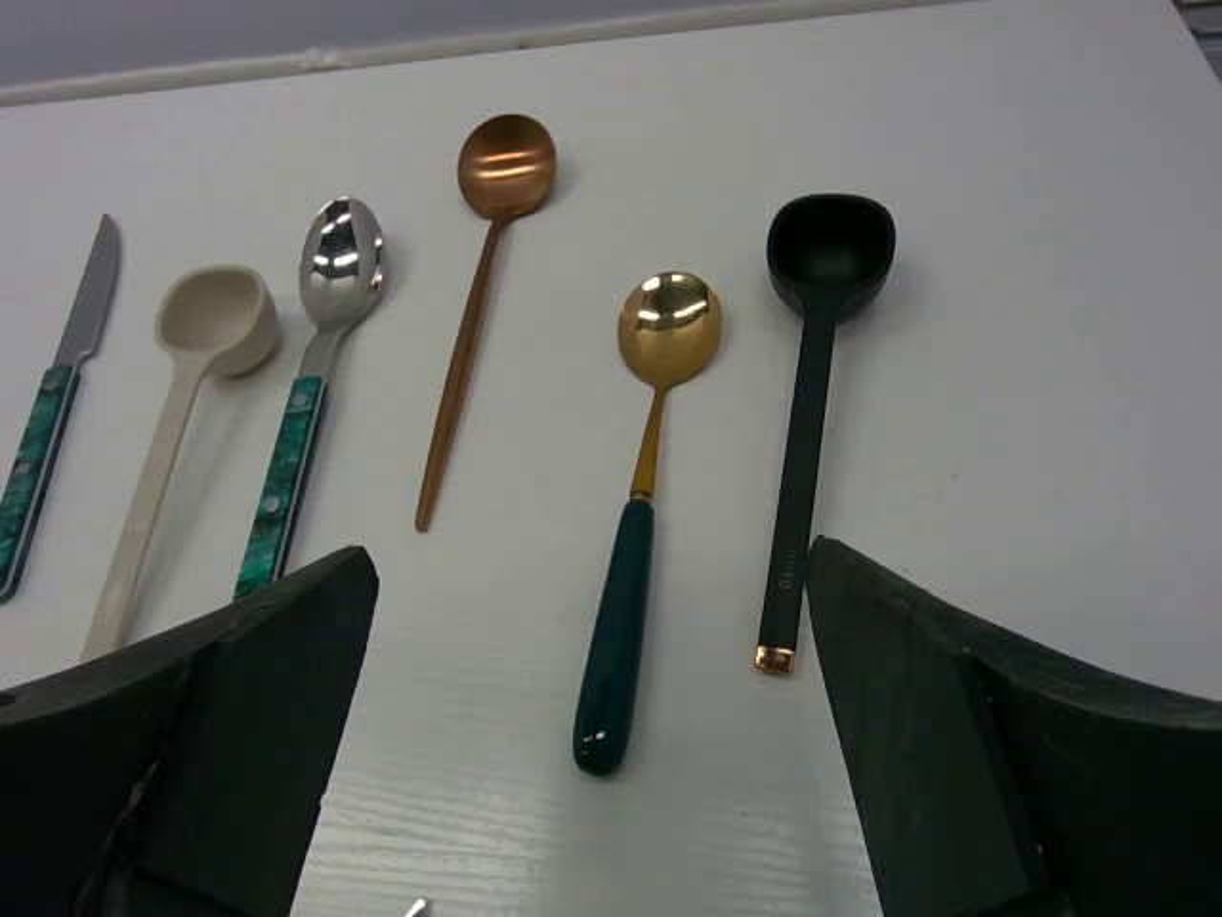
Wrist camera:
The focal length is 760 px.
(1) If this photo were cut into a left photo and a right photo, which one, right or left, would the black spoon at 829,239 mostly be missing from?
Solution: Left
(2) Suppose the camera were aimed squarely at the black spoon at 829,239. Which way, right or left, should it pan to center the copper spoon at 506,161?
Solution: Left
(3) If the picture loses rows of pixels from its top, does the gold spoon at 673,314 outlast the copper spoon at 506,161?
Solution: Yes
